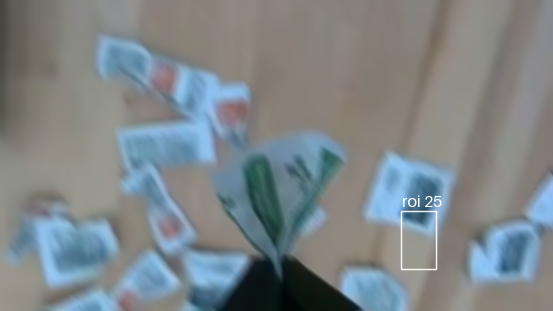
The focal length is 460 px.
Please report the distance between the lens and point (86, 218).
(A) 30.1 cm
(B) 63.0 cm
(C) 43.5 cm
A
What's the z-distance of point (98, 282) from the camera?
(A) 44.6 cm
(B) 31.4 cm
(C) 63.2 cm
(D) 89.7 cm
B
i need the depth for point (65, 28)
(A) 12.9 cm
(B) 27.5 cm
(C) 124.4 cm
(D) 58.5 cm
B
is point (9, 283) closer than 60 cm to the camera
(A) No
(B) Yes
B
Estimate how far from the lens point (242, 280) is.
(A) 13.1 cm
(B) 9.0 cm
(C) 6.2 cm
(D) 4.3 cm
B
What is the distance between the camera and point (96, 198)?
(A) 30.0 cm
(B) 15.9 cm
A
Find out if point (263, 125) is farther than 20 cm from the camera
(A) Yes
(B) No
A
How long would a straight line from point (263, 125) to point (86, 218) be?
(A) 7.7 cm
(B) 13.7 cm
B
